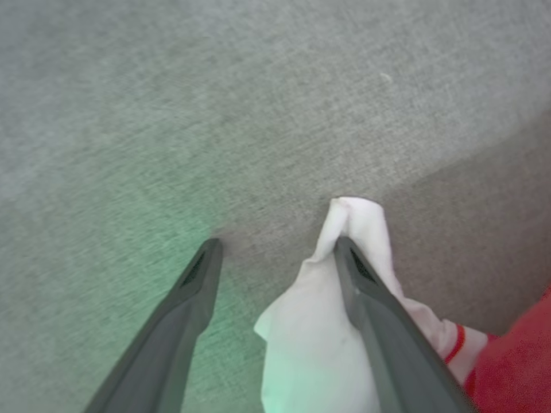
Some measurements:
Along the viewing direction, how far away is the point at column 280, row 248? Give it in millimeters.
110 millimeters

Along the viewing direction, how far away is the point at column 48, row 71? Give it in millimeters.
98 millimeters

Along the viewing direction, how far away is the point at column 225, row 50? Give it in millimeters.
101 millimeters

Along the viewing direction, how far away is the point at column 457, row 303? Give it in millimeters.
115 millimeters

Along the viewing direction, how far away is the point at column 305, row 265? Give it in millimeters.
109 millimeters

